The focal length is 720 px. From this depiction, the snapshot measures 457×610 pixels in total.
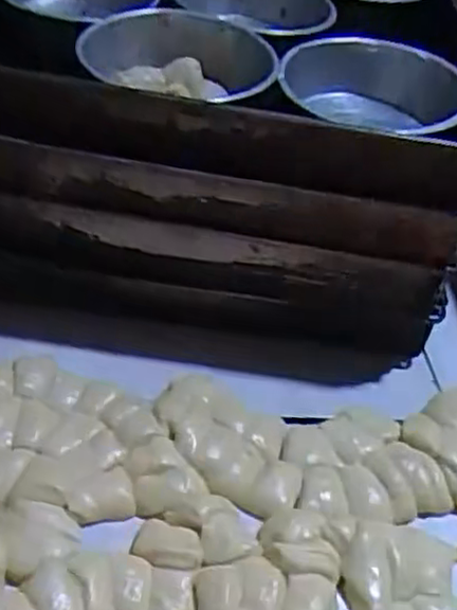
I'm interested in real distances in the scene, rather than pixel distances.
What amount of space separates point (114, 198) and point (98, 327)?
5.62 inches

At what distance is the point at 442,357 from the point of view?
2.259 ft

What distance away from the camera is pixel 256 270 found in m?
0.61

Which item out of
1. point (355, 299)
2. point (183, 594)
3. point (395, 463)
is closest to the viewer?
point (183, 594)

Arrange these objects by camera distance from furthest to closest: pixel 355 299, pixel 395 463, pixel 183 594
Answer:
1. pixel 355 299
2. pixel 395 463
3. pixel 183 594

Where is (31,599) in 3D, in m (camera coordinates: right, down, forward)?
(-0.124, 0.186, 0.443)

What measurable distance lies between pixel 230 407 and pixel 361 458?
4.32 inches

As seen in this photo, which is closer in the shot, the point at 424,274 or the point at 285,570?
the point at 285,570

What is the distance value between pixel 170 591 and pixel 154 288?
0.852 feet

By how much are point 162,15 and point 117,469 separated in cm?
39.7

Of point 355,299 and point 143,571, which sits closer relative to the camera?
point 143,571

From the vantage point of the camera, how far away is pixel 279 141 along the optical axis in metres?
0.52

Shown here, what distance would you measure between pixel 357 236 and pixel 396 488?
0.643 feet

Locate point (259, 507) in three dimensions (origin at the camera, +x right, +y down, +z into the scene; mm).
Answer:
(23, 147, 522)

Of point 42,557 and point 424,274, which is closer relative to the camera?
point 42,557

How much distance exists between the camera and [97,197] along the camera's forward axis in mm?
565

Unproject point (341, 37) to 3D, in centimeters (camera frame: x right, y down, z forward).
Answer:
(9.7, -23.0, 63.9)

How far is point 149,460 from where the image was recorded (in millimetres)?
532

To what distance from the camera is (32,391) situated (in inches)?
22.25

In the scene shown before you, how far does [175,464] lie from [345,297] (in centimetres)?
21.0

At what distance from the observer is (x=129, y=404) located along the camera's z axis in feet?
1.84

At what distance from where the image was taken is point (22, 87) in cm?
51.5

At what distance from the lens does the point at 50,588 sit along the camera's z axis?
17.67 inches
